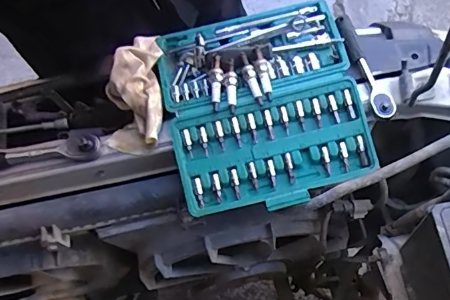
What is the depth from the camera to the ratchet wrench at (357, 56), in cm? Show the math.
Edge pixels: (338, 16), (390, 118)
Real span parallel to the image plane: about 14.4 cm
Apparent span = sqrt((390 - 338)^2 + (118 - 16)^2) = 114 px
Focal length: about 440 px
Depth = focal length * real span / apparent span = 440 * 14.4 / 114 = 55.6 cm
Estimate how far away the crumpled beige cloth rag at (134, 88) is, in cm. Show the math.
Edge pixels: (136, 37), (136, 154)
Real span parallel to the image plane: about 14.5 cm
Apparent span = 154 - 37 = 117 px
Depth = focal length * real span / apparent span = 440 * 14.5 / 117 = 54.5 cm
